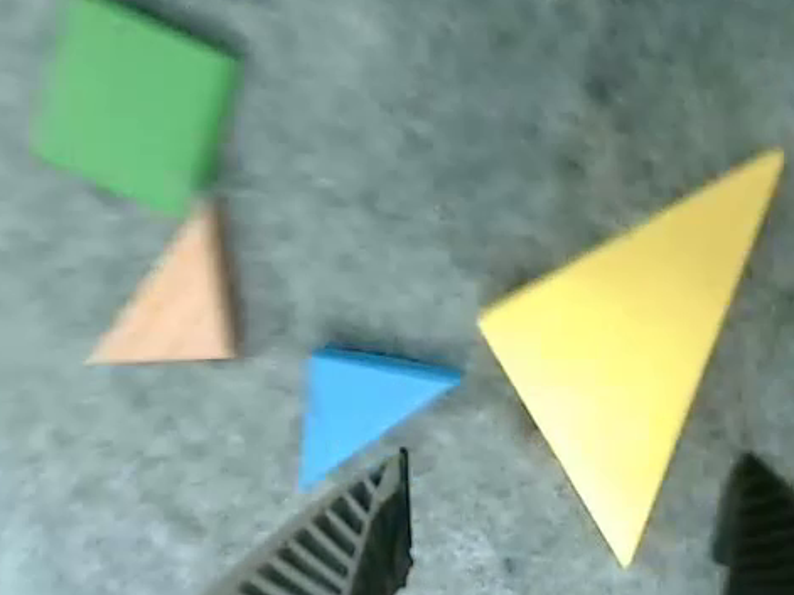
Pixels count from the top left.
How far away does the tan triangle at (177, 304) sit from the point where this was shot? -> 15.9 cm
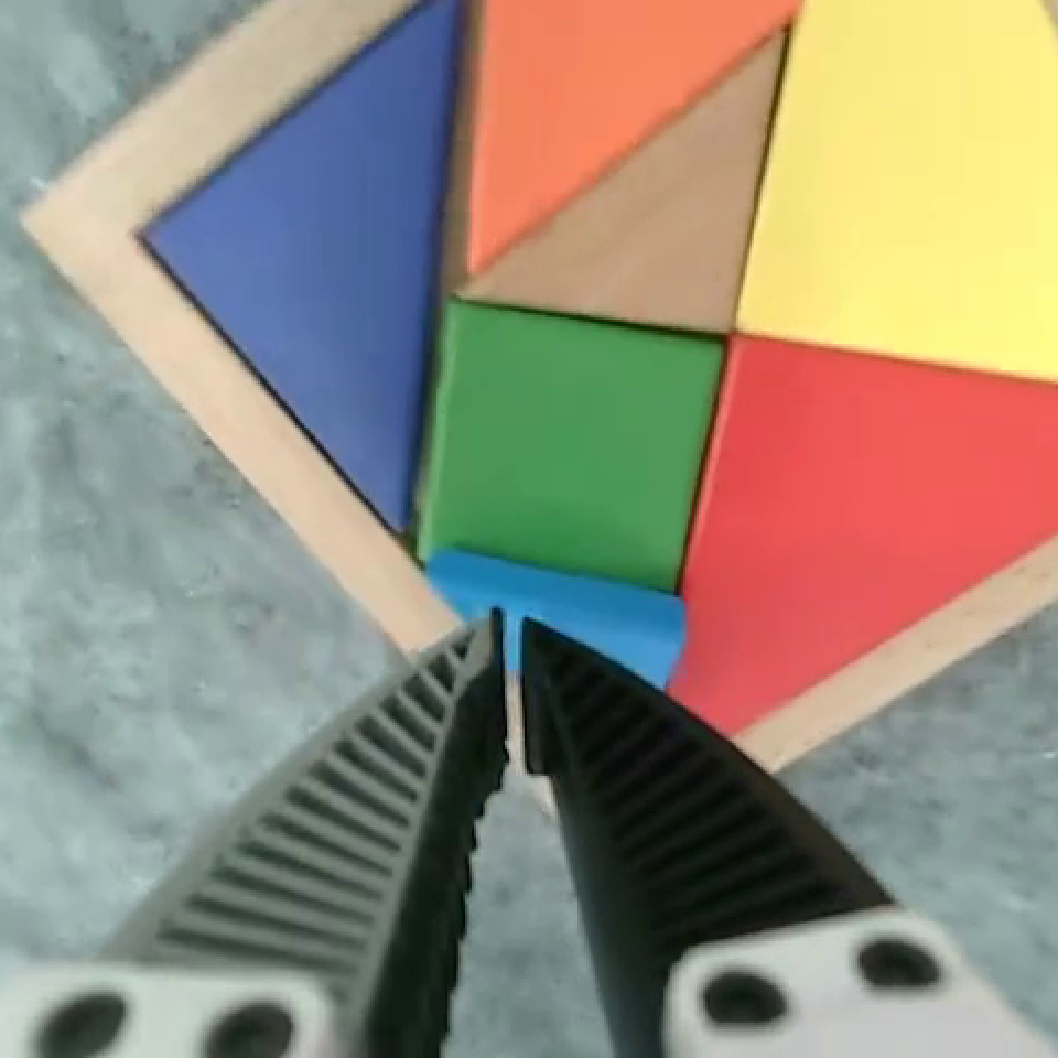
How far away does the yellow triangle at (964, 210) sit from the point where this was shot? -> 12.1 cm
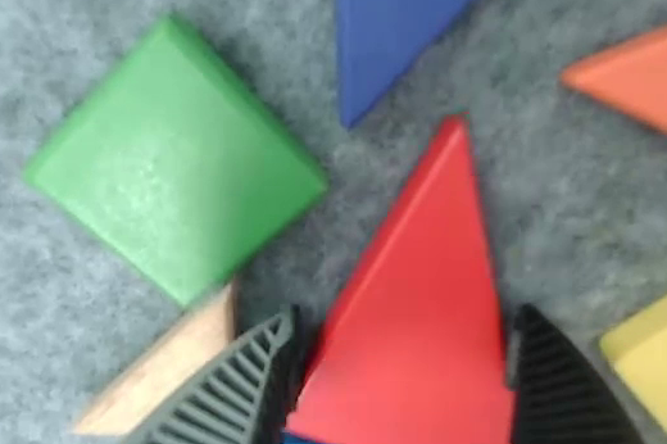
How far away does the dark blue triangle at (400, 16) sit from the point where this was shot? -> 8.2 cm
